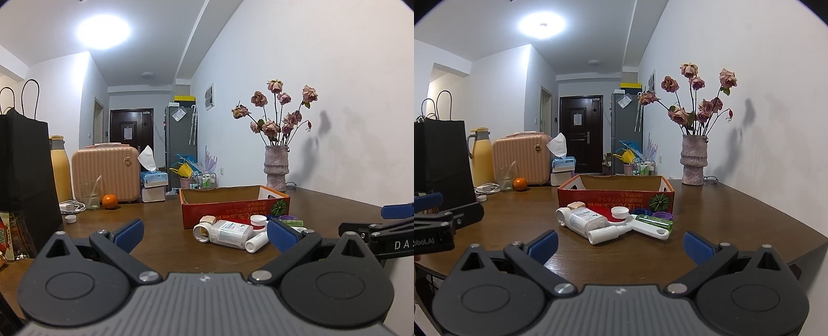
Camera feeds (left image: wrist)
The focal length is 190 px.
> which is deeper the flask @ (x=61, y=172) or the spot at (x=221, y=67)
The spot at (x=221, y=67), I'd say.
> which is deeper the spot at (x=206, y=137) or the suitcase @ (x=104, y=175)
The spot at (x=206, y=137), I'd say.
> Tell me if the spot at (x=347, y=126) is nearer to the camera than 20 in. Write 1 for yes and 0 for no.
0
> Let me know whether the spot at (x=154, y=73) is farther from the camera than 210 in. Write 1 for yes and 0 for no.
0
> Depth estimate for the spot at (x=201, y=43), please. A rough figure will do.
Its depth is about 237 cm.
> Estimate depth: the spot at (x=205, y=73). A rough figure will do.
276 cm or so.
